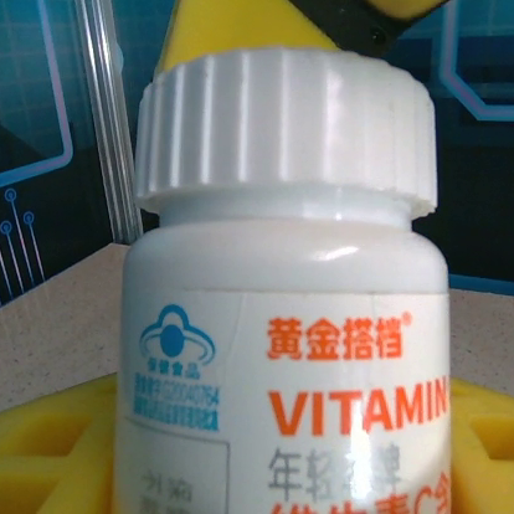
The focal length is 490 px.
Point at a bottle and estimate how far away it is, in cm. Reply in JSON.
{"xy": [284, 390], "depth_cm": 4.4}
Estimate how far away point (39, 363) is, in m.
0.494
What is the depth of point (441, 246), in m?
0.643
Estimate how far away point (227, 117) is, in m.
0.050
